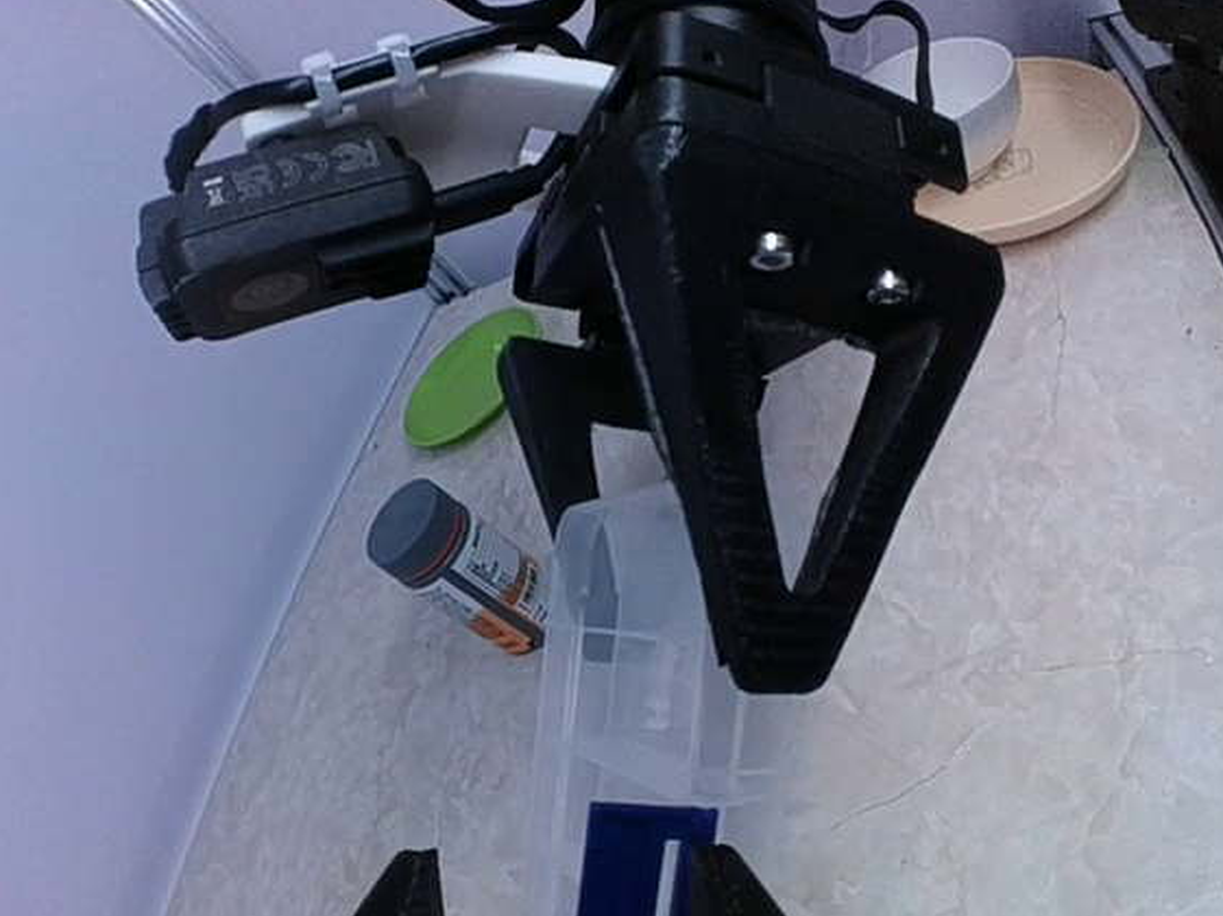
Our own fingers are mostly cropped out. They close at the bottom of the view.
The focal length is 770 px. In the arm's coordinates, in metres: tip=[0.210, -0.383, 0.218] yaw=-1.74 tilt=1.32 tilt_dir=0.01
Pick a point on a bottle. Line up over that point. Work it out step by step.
Bottle: pixel (428, 539)
Going straight down, the gripper lands at: (617, 900)
Gap right in the image ≈ -0.148 m
Gap up in the image ≈ 0.221 m
Image right, in the arm's axes = (cos(yaw), sin(yaw)) = (cos(-1.74), sin(-1.74)) = (-0.168, -0.986)
Image up, in the arm's axes = (-sin(yaw), cos(yaw)) = (0.986, -0.168)
Move = gap right · image right + gap up · image up = -0.148 · (-0.168, -0.986) + 0.221 · (0.986, -0.168) = (0.243, 0.109) m
Goal = tip + move = (0.210, -0.383) + (0.243, 0.109) = (0.453, -0.274) m
Distance to move = √(0.243² + 0.109²) = 0.266 m
Lined up before moving (within 0.02 m)? 0.266 ≥ 0.02, so no
